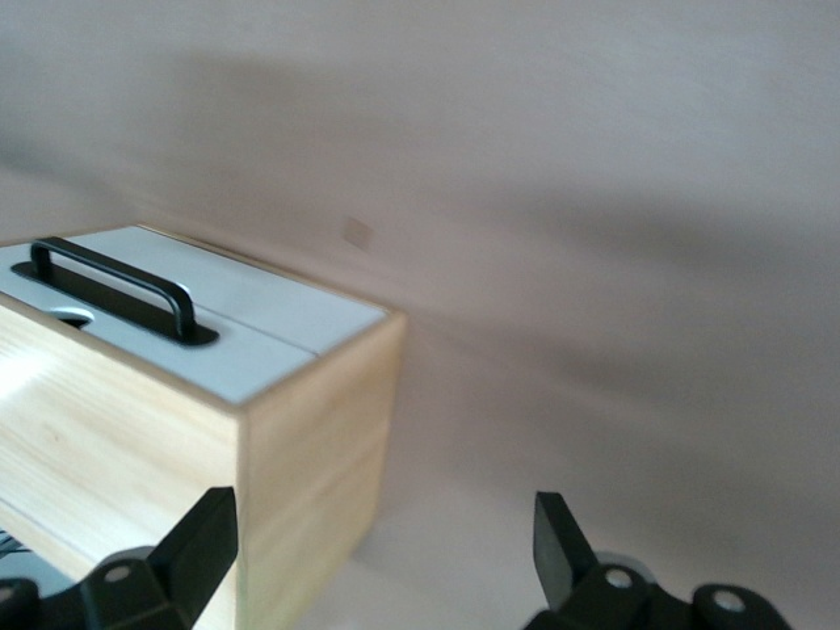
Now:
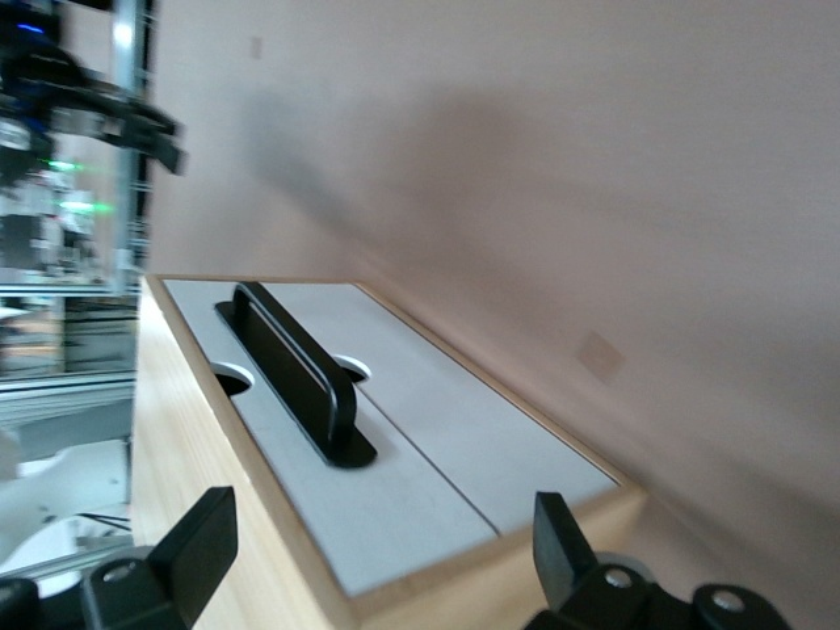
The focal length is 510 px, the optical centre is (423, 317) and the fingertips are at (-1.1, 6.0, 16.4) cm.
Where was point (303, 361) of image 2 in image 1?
[138, 286]
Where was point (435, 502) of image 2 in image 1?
[271, 349]
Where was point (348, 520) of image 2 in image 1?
[216, 372]
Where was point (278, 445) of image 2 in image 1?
[141, 347]
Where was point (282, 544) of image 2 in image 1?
[178, 393]
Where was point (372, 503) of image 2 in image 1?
[228, 360]
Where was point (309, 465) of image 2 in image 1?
[172, 352]
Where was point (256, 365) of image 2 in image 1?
[87, 303]
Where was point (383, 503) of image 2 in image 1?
[236, 358]
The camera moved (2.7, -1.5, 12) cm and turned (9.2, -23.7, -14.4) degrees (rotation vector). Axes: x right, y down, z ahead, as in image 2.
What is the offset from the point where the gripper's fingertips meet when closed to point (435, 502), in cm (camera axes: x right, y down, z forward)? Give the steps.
Match in image 1: (271, 349)
Lens distortion: small
Without the rotation = (271, 349) rotated by (-9.2, 23.7, 14.4) degrees = (471, 418)
Parallax in y = 418 - 502 = -84 px
Pixels from centre = 418 - 317 = 101 px
Depth = (focal length · move down - pixels from centre · move ahead) / parallax = (510 · (-1.5) - 101 · 12) / (-84) = (-765 - 1212) / (-84) = -1977 / (-84) = 23.5 cm
Right of the camera = (x - centre x) · depth / focal length = (435 - 423) · 23.5 / 510 = 0.6 cm
Down from the camera = (y - centre y) · depth / focal length = (502 - 317) · 23.5 / 510 = 8.5 cm
From the fingertips = (right, down, depth) - fingertips = (0.6, 8.5, 23.5) - (-1.1, 6.0, 16.4) = (1.7, 2.5, 7.1) cm
Would the fingertips close on that exact spot? no
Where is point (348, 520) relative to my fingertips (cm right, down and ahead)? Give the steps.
Match in image 1: (216, 372)
Lens distortion: small
Without the rotation = (216, 372) rotated by (-9.2, 23.7, 14.4) degrees = (417, 424)
Parallax in y = 424 - 520 = -96 px
Pixels from centre = 424 - 317 = 107 px
Depth = (focal length · move down - pixels from centre · move ahead) / parallax = (510 · (-1.5) - 107 · 12) / (-96) = (-765 - 1284) / (-96) = -2049 / (-96) = 21.3 cm
Right of the camera = (x - centre x) · depth / focal length = (348 - 423) · 21.3 / 510 = -3.1 cm
Down from the camera = (y - centre y) · depth / focal length = (520 - 317) · 21.3 / 510 = 8.5 cm
From the fingertips = (right, down, depth) - fingertips = (-3.1, 8.5, 21.3) - (-1.1, 6.0, 16.4) = (-2.0, 2.5, 4.9) cm
Would the fingertips close on that exact spot? no
